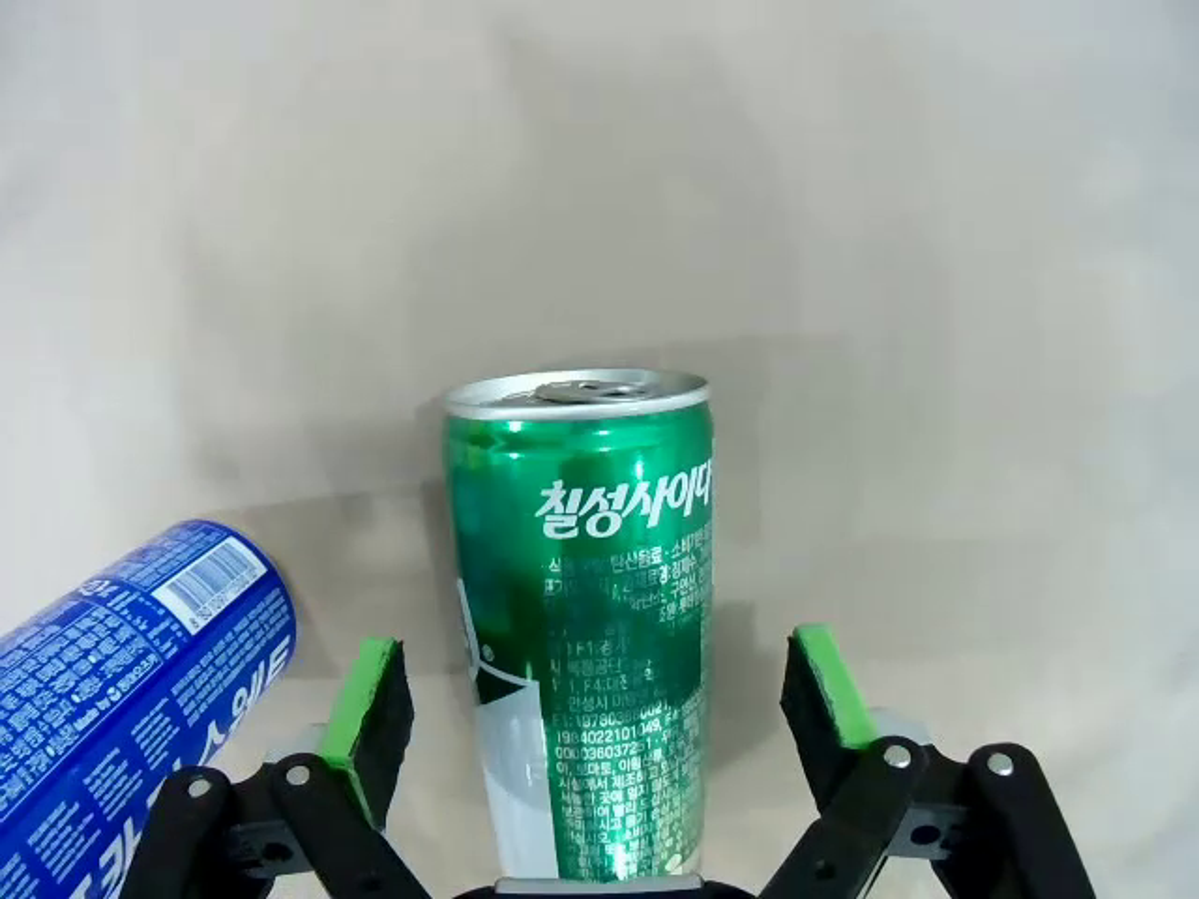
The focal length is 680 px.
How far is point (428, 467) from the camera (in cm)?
15.9
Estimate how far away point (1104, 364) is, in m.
0.145
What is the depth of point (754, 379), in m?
0.151
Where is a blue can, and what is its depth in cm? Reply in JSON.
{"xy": [139, 673], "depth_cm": 10.7}
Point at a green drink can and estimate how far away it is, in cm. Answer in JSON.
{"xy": [576, 469], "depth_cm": 10.8}
